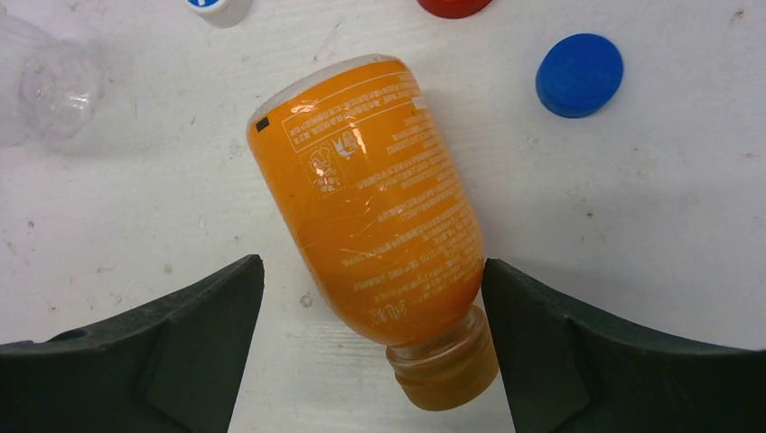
**To separate the squat orange bottle near (350, 151) from the cap near (581, 68) by inserting the gripper between them, on which side of the cap near (581, 68) does it enter in the image, right or left?**
left

**Turn the photo upside down with a half-turn. Is the cap near (581, 68) then to the left or right of the squat orange bottle near (350, 151)?**
left

